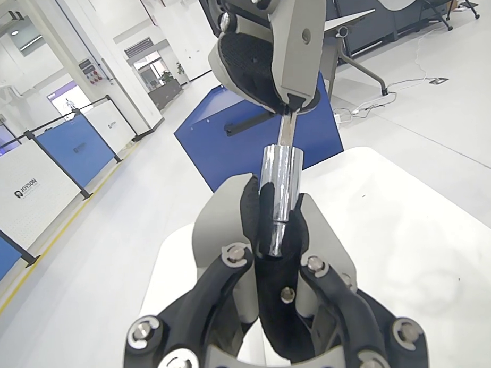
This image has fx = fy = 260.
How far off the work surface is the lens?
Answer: 0.319 meters
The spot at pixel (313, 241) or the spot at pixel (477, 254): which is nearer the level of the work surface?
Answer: The spot at pixel (477, 254)
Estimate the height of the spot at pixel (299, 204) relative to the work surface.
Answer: 0.255 meters
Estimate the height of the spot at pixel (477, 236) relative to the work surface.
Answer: 0.000 meters
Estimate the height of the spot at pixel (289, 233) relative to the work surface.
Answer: 0.251 meters
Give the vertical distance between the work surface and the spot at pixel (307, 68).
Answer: 0.300 meters
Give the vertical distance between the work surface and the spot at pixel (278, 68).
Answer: 0.306 meters
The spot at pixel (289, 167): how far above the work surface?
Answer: 0.269 meters
